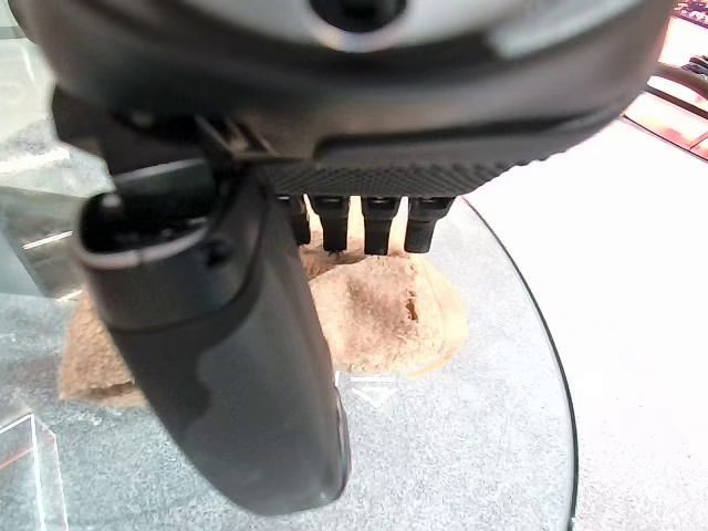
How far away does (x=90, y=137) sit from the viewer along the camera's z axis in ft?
0.164

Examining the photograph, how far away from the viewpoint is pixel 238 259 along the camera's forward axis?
0.062 m

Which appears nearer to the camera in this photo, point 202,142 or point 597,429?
point 202,142

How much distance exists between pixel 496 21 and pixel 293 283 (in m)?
0.058

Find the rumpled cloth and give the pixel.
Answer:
(376, 310)

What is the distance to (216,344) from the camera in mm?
63

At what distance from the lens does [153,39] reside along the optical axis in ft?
0.140

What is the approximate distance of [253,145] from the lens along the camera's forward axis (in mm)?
57

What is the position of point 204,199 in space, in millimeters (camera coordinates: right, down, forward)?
(-25, -13, 57)

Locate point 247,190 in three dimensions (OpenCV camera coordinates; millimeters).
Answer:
(-19, -16, 61)

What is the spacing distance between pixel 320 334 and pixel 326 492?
6.1 centimetres

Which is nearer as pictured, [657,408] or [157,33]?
[157,33]

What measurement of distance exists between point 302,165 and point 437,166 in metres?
0.027

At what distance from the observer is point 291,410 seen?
8.1 cm

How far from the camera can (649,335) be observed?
823 mm

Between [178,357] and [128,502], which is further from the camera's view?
[128,502]

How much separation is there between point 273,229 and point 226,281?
15 millimetres

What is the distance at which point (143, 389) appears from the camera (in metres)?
0.065
